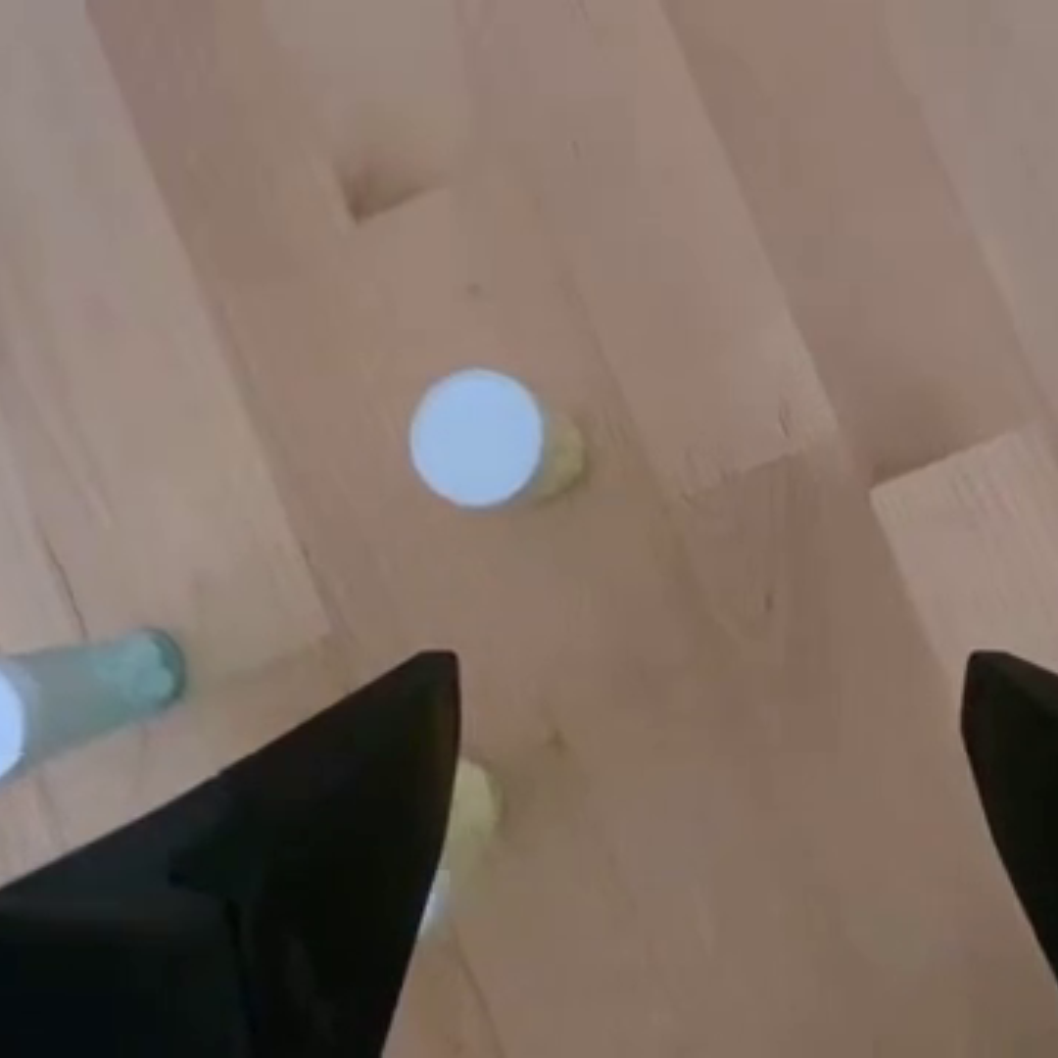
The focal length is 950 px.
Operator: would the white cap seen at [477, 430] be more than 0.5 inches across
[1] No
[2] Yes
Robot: 2
